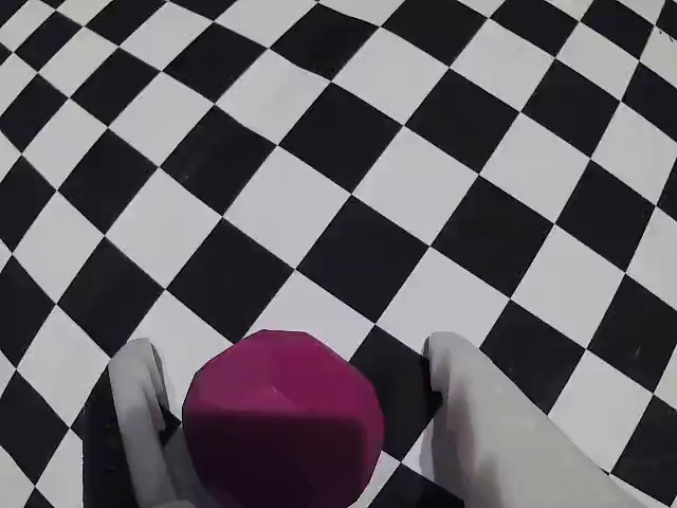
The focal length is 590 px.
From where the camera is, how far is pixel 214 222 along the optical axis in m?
0.119

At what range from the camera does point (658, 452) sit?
10.6cm

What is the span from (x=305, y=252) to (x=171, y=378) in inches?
1.51

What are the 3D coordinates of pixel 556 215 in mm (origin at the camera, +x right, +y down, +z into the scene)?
(39, -8, 122)

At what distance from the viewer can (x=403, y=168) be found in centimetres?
12.4

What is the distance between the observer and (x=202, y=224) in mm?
119

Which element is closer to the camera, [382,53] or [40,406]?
[40,406]

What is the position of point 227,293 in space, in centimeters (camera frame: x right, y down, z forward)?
(-3.1, 0.9, 11.5)

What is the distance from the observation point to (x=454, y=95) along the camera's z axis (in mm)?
130

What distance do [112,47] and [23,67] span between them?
0.111 ft

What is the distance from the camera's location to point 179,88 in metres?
0.130

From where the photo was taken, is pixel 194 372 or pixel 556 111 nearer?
pixel 194 372

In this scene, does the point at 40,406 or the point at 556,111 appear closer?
the point at 40,406

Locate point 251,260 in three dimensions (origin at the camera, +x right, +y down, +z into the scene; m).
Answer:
(-0.026, 0.002, 0.117)

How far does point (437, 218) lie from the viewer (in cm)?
12.1

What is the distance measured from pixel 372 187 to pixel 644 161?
6.7 centimetres

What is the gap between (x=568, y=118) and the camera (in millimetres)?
130

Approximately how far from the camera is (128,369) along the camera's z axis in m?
0.098

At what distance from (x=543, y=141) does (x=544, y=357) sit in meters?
0.049

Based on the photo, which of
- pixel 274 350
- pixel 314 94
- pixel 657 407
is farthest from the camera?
pixel 314 94

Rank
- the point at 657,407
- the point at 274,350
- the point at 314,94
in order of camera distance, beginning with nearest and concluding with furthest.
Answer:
1. the point at 274,350
2. the point at 657,407
3. the point at 314,94

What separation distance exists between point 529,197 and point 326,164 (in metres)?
0.045

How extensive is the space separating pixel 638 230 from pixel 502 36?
0.059 meters
